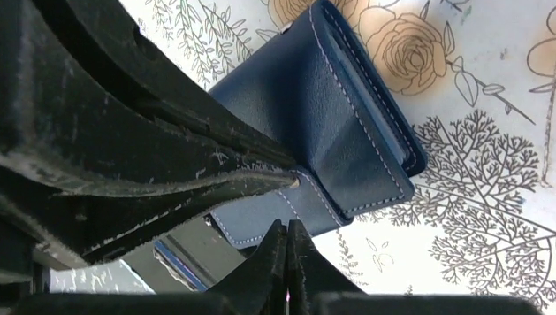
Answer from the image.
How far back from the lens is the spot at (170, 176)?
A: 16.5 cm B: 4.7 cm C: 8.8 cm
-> C
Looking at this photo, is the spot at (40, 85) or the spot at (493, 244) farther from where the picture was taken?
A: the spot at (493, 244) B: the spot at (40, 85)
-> A
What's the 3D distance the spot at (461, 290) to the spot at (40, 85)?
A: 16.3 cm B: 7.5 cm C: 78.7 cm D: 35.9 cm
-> A
